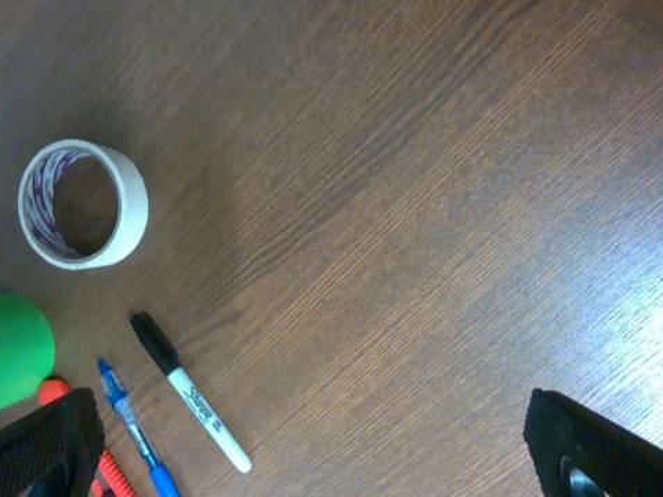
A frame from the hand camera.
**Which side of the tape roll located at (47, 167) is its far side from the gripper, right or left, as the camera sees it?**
left

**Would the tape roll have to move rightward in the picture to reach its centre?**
yes

